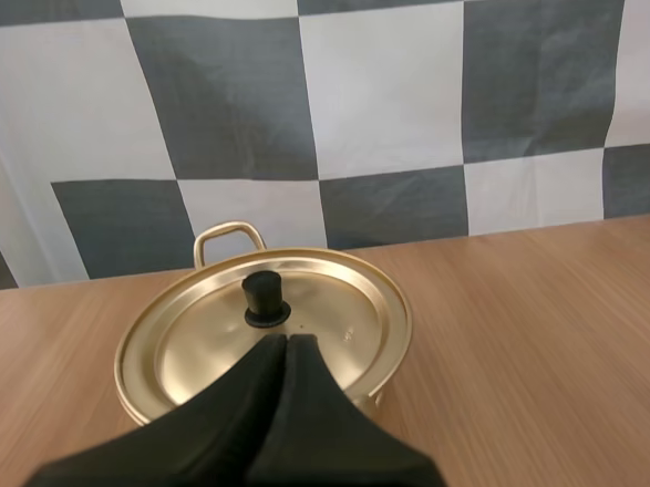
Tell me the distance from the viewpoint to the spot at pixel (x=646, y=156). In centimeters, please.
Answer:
45.4 cm
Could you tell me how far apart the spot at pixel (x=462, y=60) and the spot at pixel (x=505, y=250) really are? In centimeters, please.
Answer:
19.6 cm
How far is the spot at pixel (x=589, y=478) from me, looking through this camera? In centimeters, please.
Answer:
22.5 cm
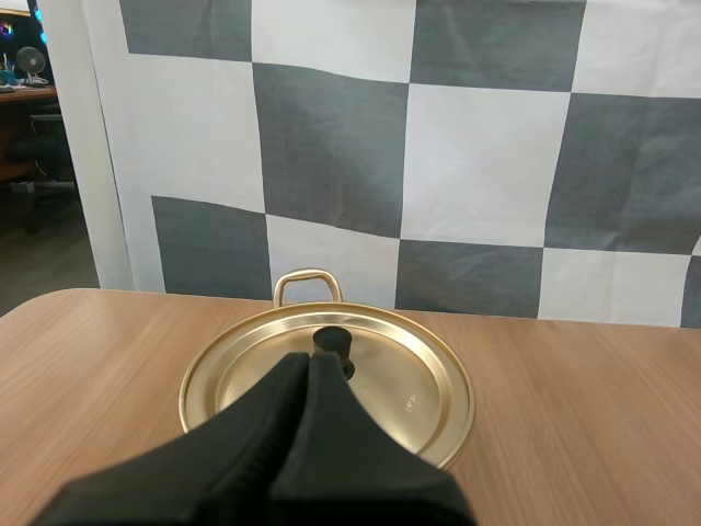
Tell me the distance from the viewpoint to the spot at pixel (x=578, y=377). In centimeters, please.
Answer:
37.7 cm
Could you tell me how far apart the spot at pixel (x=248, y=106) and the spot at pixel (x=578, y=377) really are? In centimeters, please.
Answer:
41.3 cm
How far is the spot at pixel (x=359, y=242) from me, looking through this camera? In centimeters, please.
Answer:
46.4 cm
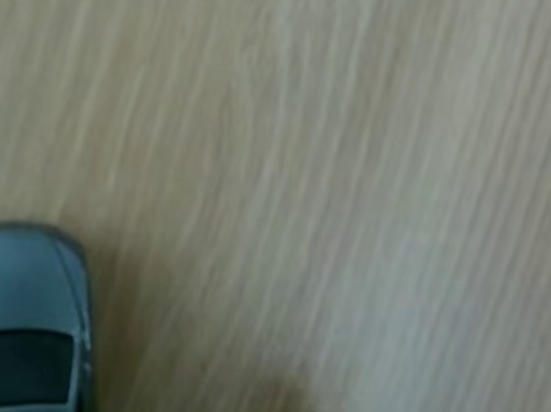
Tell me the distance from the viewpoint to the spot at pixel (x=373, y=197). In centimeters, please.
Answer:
12.4 cm
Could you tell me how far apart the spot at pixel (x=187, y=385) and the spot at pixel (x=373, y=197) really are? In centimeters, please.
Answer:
4.9 cm
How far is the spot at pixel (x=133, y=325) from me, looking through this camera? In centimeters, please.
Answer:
11.5 cm
